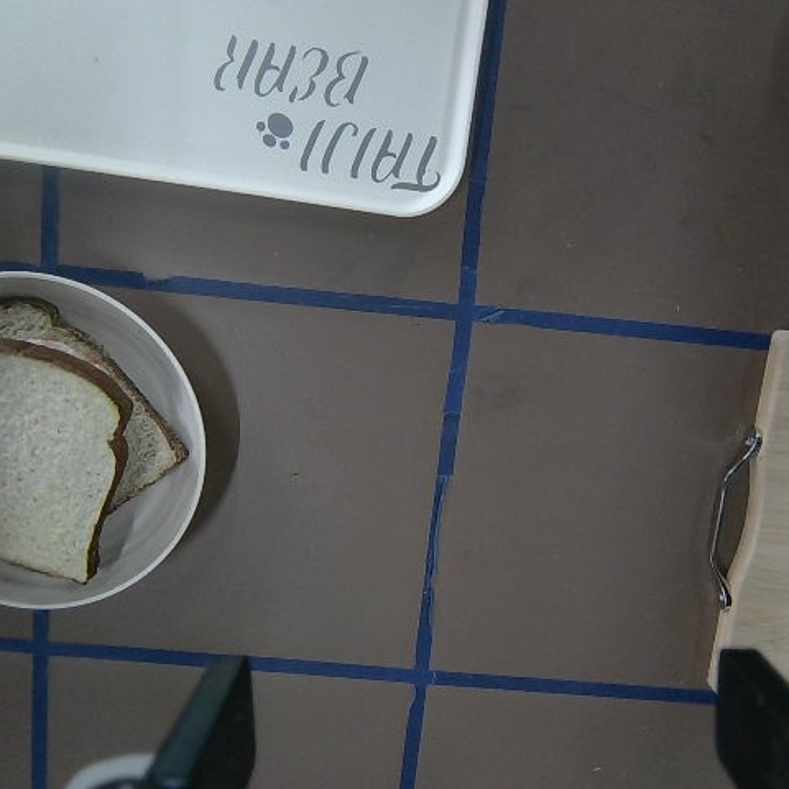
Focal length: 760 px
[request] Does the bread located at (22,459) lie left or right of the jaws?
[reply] left
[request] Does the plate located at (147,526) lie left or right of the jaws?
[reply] left
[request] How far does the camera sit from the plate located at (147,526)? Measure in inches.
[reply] 19
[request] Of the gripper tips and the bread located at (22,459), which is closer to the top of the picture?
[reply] the bread located at (22,459)
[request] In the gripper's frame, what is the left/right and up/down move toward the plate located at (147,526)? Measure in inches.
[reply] left by 7, then down by 2
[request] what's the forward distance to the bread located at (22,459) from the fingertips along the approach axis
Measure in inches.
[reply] 11
